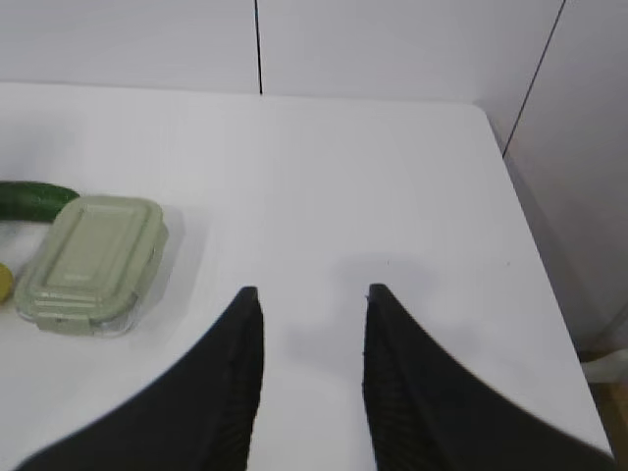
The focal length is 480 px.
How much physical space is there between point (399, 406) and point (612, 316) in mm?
1124

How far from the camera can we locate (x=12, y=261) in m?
0.514

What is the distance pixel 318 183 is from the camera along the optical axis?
2.018 feet

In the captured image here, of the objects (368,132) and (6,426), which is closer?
(6,426)

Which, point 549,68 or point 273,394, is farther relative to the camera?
point 549,68

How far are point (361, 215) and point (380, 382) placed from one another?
0.481 m

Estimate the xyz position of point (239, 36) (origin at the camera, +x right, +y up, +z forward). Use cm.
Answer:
(-10.6, 25.3, 67.5)

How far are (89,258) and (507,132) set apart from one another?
0.618 m

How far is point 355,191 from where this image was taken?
1.988 feet

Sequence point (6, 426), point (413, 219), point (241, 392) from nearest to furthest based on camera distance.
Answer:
point (241, 392), point (6, 426), point (413, 219)

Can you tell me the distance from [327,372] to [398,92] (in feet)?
1.465

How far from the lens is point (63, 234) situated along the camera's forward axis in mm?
460

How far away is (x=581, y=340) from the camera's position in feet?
3.565

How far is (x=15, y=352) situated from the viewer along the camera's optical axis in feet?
1.460

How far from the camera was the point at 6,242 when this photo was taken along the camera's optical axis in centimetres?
53.0

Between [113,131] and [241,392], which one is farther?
[113,131]

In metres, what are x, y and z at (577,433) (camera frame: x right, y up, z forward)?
(0.221, -0.182, 0.411)

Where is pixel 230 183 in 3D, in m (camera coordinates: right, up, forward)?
(-0.109, 0.044, 0.609)

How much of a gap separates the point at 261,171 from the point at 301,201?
76 mm

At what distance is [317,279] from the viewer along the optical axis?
0.511 metres

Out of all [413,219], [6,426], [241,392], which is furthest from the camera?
[413,219]

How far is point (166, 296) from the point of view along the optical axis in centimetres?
49.2

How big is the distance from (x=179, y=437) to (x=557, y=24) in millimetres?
688
